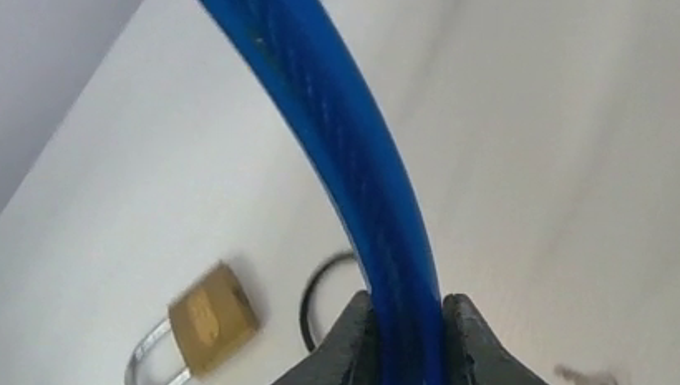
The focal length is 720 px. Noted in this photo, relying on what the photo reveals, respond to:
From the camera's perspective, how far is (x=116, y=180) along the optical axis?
2.165ft

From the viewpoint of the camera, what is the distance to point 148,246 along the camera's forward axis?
1.893ft

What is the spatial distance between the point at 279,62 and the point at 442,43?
1.462 ft

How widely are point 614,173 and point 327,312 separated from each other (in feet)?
0.616

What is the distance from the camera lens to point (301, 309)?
1.459 ft

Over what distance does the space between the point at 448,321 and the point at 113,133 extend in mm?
636

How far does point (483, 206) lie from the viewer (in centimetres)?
41.6

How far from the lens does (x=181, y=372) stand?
1.556 feet

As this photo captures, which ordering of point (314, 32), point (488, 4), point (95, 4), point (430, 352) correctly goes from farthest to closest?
point (95, 4)
point (488, 4)
point (430, 352)
point (314, 32)

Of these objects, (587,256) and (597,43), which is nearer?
(587,256)

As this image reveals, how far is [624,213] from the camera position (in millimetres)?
363

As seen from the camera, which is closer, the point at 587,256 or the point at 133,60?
the point at 587,256

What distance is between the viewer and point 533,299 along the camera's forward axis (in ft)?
1.196

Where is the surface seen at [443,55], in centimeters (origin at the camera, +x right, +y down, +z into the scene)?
(7.6, -9.8, 51.2)

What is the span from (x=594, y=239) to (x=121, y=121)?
49.9 cm

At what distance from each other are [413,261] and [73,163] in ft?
2.184

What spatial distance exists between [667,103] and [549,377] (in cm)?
17.0

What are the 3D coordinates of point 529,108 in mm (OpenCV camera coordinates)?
(119, -52, 440)

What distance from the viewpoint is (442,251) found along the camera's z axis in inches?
16.33

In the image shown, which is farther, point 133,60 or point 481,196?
point 133,60

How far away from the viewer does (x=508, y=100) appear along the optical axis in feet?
1.486

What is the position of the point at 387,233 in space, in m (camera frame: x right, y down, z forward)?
(0.007, 0.006, 0.106)

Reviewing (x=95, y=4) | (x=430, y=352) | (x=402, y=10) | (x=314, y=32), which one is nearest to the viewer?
(x=314, y=32)
